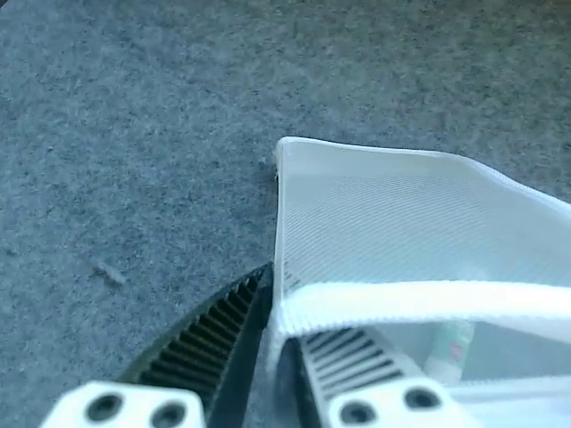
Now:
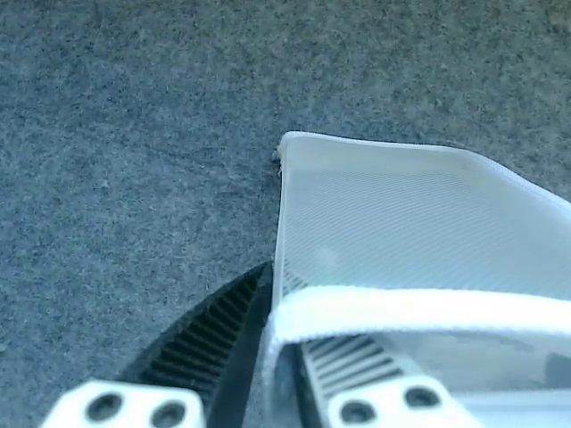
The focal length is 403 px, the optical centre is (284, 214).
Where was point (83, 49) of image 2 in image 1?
[277, 51]
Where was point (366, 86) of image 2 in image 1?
[537, 133]
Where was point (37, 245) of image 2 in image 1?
[186, 198]
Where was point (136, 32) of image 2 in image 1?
[327, 48]
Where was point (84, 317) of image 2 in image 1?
[206, 275]
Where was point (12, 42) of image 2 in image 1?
[218, 33]
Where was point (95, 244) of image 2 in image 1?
[238, 210]
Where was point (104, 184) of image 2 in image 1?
[262, 160]
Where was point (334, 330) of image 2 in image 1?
moved
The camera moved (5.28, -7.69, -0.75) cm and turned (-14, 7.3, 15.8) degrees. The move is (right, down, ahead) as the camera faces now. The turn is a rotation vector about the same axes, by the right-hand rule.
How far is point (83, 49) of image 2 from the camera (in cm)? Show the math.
In image 1: (277, 51)
Lens distortion: small
With the camera's turn undone = (277, 51) rotated by (14, -7.3, -15.8) degrees = (154, -65)
Parallax in y = -65 - 49 = -114 px
Pixels from centre = -65 - 214 = -279 px
Depth = (focal length × move down - pixels from centre × move ahead) / parallax = (403 × (-7.69) - (-279) × (-0.75)) / (-114) = (-3099.07 - 209.25) / (-114) = -3308.32 / (-114) = 29.0 cm
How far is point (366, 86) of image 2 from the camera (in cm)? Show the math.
In image 1: (537, 133)
Lens distortion: small
With the camera's turn undone = (537, 133) rotated by (14, -7.3, -15.8) degrees = (447, -30)
Parallax in y = -30 - 86 = -116 px
Pixels from centre = -30 - 214 = -244 px
Depth = (focal length × move down - pixels from centre × move ahead) / parallax = (403 × (-7.69) - (-244) × (-0.75)) / (-116) = (-3099.07 - 183) / (-116) = -3282.07 / (-116) = 28.3 cm
